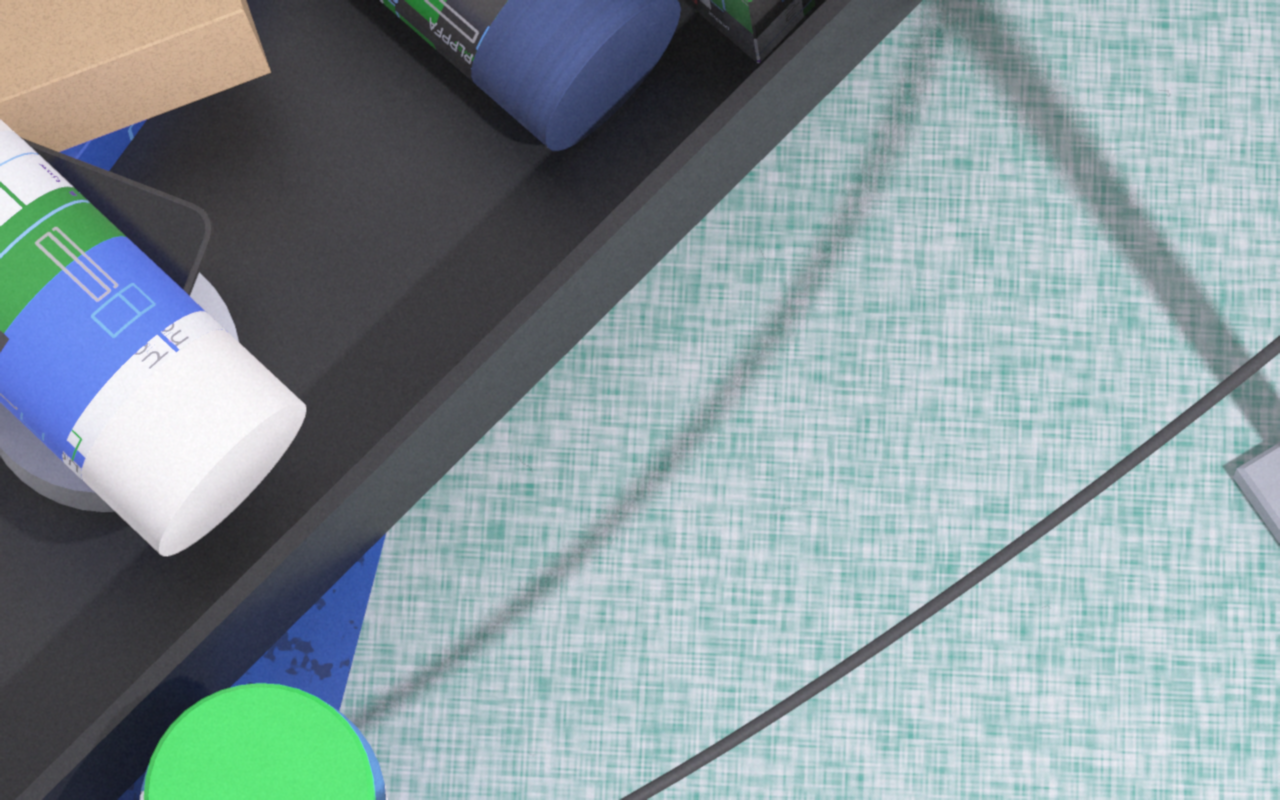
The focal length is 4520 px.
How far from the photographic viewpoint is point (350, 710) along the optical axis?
1.72 metres

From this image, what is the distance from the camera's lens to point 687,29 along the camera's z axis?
5.912 feet

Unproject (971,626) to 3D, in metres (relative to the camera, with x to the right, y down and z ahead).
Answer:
(0.126, 0.086, 1.725)

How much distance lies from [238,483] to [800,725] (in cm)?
23.3

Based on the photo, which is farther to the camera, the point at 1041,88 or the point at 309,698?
the point at 1041,88

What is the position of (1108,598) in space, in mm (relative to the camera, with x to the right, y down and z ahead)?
(179, 76, 1728)

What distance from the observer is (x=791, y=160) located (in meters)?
1.79

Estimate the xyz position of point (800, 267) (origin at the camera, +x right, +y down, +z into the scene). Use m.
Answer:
(0.063, -0.052, 1.774)

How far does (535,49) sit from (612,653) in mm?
232

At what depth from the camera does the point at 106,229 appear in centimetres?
165.7

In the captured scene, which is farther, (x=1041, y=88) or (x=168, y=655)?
(x=1041, y=88)

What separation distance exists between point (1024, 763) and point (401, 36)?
383 mm

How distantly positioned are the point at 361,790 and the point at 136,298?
0.20 meters

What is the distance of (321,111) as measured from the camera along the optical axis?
1.79 m

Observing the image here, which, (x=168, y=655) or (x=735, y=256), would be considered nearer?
(x=168, y=655)

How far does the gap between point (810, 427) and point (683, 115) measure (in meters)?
0.14

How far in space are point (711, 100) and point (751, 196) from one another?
0.139 ft

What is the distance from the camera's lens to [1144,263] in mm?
1773

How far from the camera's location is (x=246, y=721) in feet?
5.24

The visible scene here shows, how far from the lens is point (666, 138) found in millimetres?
1787

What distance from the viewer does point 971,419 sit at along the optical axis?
1.75 metres
